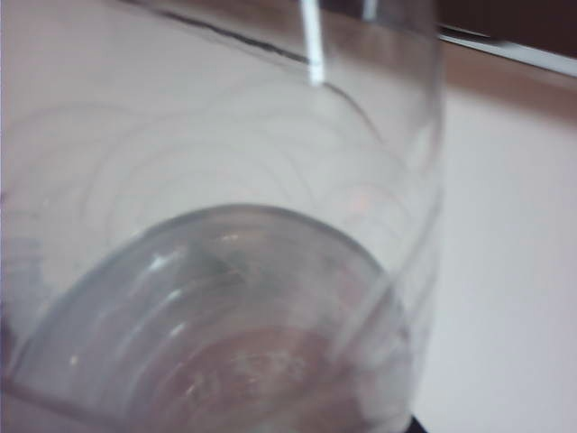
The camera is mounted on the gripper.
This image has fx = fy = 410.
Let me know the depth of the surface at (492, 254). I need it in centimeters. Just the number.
24.3

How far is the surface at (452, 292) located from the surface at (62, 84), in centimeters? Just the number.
45.4

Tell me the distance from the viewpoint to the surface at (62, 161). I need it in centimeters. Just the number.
40.7

